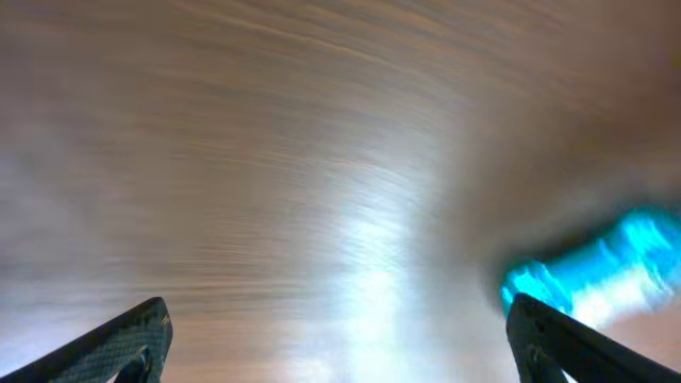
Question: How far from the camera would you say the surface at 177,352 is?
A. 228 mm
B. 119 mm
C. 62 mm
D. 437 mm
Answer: A

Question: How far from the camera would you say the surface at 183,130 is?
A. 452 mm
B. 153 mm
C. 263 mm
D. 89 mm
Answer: B

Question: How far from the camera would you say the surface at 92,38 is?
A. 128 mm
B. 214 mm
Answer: A

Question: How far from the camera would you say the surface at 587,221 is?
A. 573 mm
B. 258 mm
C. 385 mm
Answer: B

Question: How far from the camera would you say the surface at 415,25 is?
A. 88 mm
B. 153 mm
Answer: B

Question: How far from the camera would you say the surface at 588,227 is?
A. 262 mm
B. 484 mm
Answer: A

